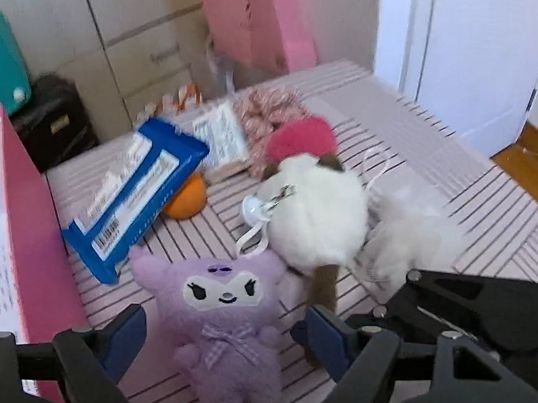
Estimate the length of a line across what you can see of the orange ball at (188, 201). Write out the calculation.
True size: about 3.9 cm
Edge pixels: (174, 220), (205, 182)
Apparent size = sqrt((205 - 174)^2 + (220 - 182)^2) = 49 px
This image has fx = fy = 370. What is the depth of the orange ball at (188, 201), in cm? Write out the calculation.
Distance = focal length * true size / apparent size = 370 * 3.9 / 49 = 29.4 cm
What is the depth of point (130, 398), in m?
0.222
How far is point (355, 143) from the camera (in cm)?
34.4
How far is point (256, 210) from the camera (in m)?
0.238
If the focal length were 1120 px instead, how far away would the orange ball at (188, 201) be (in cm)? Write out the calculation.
Distance = focal length * true size / apparent size = 1120 * 3.9 / 49 = 89.1 cm
